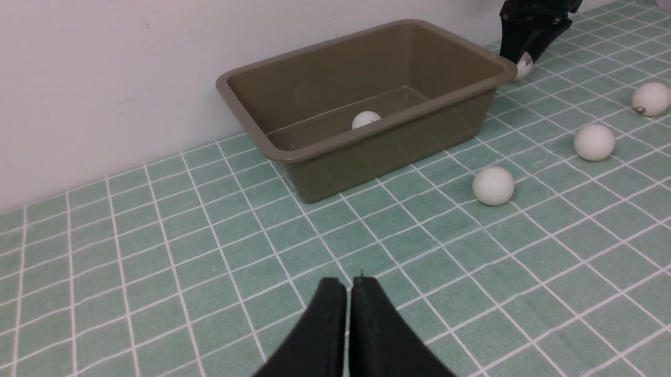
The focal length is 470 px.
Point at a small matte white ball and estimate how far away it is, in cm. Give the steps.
Position in the image: (651, 98)
Endpoints: (651, 82), (651, 116)
Size in pixels = 116 − 82 = 34 px
Real size ≈ 4.1 cm
Depth = focal length × real size ÷ size in pixels = 470 × 4.1 ÷ 34 = 56.7 cm
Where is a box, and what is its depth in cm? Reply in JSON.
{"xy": [401, 69], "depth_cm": 69.8}
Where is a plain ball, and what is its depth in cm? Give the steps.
Position in the image: (493, 181)
Endpoints: (472, 186), (513, 186)
Size in pixels = 513 − 472 = 41 px
Real size ≈ 4.0 cm
Depth = focal length × real size ÷ size in pixels = 470 × 4.0 ÷ 41 = 45.9 cm
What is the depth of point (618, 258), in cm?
42.9
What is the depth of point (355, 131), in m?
0.470
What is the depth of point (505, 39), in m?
0.609
